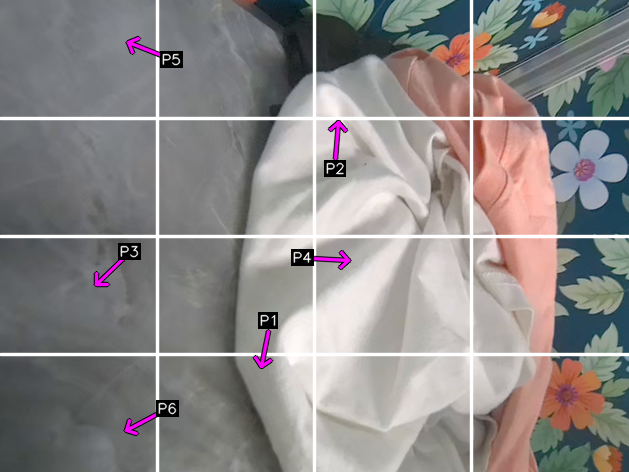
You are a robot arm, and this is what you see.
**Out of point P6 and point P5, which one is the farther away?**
point P5

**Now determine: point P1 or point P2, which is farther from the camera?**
point P2

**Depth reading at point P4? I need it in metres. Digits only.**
0.197

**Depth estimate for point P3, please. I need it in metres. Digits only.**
0.137

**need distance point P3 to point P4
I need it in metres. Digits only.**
0.097

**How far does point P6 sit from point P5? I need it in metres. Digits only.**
0.131

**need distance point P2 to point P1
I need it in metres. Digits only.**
0.132

